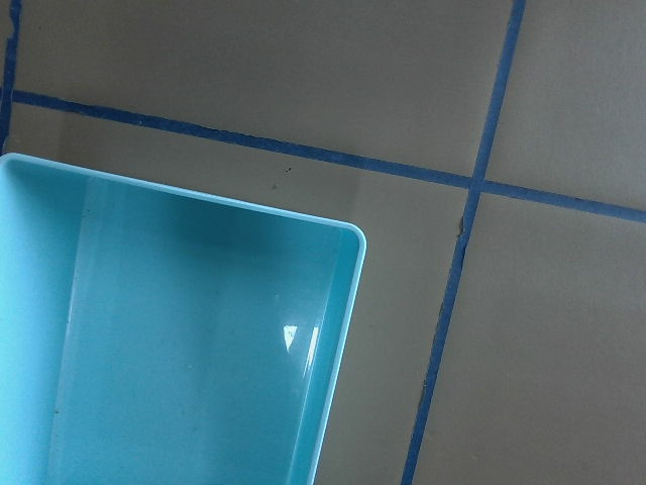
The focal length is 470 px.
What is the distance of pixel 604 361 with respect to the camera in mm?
424

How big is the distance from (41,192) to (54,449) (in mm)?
248

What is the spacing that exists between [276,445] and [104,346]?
18.0 cm

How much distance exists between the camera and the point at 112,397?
0.426 m

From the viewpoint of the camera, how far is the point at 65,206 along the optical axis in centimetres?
38.3

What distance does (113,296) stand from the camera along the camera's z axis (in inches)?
16.29

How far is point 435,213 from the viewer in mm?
407

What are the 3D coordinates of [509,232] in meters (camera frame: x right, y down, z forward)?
(0.162, -0.007, 0.410)

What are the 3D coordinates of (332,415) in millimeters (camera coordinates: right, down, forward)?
(8, 161, 431)

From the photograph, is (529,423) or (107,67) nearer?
(107,67)

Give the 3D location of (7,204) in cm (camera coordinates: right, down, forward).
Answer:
(-21.4, -2.5, 31.4)

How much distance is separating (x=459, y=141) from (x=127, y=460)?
417 millimetres

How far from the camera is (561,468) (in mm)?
438

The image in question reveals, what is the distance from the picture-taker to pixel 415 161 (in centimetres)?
40.2

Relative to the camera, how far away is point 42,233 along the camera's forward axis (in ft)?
1.181

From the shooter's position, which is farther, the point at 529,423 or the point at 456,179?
the point at 529,423

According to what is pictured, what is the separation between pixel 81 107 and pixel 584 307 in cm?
47.3

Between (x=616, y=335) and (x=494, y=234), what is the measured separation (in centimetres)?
14.7

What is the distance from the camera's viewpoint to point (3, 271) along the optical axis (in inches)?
12.76

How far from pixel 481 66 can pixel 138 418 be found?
0.435m
